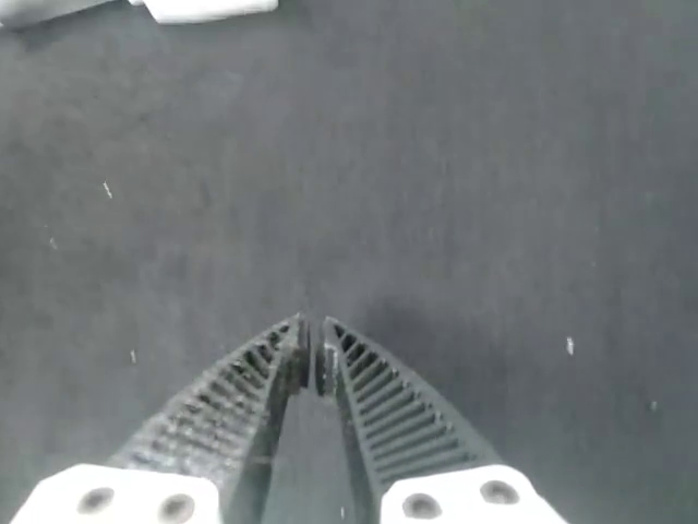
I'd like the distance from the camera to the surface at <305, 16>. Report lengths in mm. 188mm
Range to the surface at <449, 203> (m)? 0.167m
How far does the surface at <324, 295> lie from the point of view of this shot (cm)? 16.3cm
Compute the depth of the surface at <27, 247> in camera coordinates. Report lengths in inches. 6.9in
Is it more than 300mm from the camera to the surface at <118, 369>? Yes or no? no
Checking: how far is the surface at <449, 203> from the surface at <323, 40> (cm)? 7.8cm
